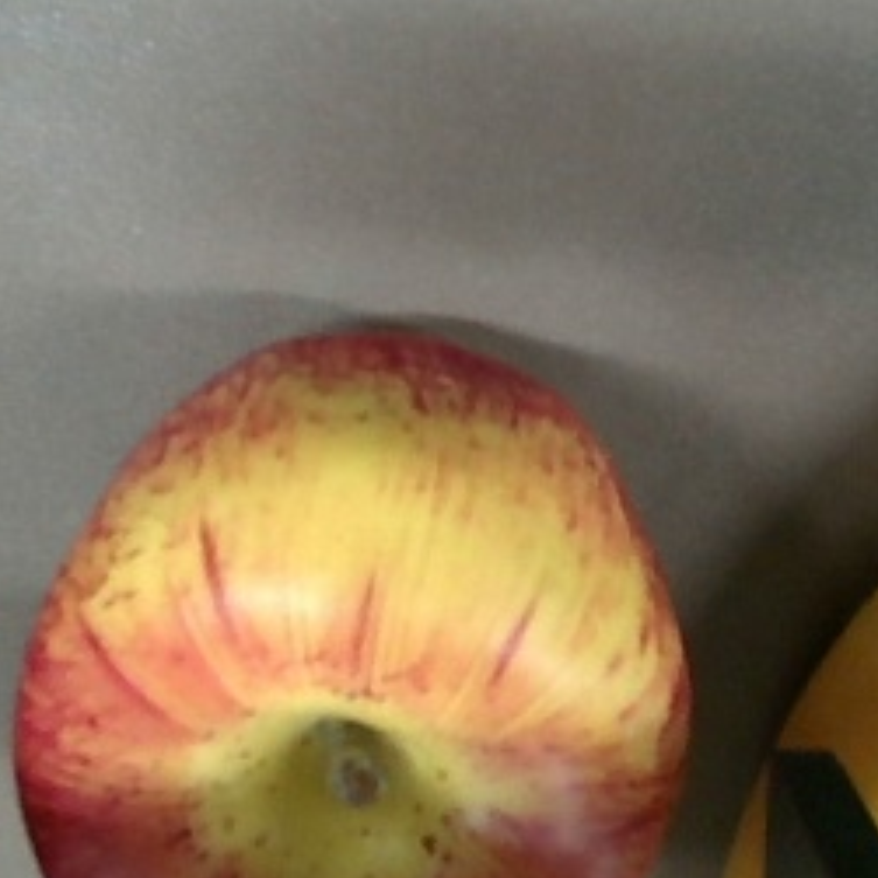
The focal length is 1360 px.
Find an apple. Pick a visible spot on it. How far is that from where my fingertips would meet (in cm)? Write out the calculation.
Where the fingertips would meet: pixel (370, 824), depth ≈ 16.4 cm
Apple: pixel (355, 697), depth ≈ 12.5 cm
Ahead = object depth - fingertip depth = 12.5 - 16.4 = -3.9 cm
Right of the fingertips ≈ 0.1 cm
Down from the fingertips ≈ -2.7 cm
Straight-line distance = sqrt(ahead^2 + right^2 + down^2) = sqrt((-3.9)^2 + 0.1^2 + (-2.7)^2) = 4.7 cm
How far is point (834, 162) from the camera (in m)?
0.18
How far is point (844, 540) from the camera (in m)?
0.19
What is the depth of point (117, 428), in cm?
18.7
